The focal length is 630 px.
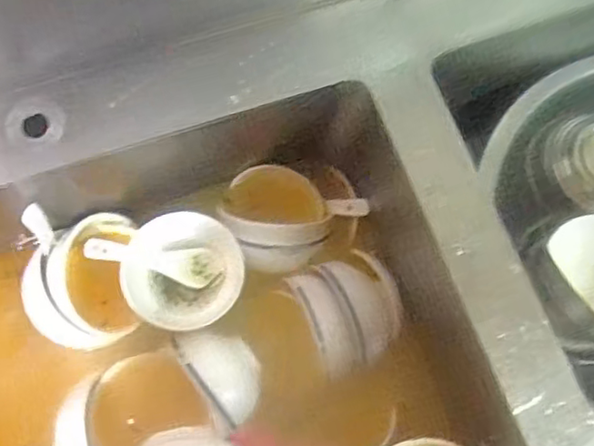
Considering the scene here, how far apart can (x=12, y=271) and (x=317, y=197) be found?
0.30 meters

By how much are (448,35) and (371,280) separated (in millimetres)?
225

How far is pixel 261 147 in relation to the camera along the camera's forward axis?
60.4cm

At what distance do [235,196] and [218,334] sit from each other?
5.43 inches

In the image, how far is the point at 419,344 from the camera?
0.57 meters

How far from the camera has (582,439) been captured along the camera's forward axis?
43.4 centimetres

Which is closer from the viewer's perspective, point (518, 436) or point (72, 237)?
point (518, 436)

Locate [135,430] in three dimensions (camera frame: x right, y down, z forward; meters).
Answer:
(-0.139, 0.179, 0.534)

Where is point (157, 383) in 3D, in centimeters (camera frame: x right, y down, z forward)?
(-12.2, 14.1, 54.6)

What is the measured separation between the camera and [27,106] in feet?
1.52

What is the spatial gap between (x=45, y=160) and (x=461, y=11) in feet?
1.19

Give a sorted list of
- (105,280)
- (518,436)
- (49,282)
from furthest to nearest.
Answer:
1. (105,280)
2. (49,282)
3. (518,436)

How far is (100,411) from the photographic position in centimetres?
53.3

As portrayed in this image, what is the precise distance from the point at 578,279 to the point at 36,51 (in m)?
0.51

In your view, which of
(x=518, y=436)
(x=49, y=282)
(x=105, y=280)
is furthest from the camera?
(x=105, y=280)

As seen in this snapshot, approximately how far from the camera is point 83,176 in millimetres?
569

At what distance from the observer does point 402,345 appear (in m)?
0.57

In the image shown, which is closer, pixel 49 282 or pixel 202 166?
pixel 49 282

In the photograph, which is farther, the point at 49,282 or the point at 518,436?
the point at 49,282

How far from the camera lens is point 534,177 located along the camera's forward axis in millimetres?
627

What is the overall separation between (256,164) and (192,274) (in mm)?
124

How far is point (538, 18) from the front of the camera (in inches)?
22.01

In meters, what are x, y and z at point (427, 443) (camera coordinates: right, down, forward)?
(0.097, 0.166, 0.478)
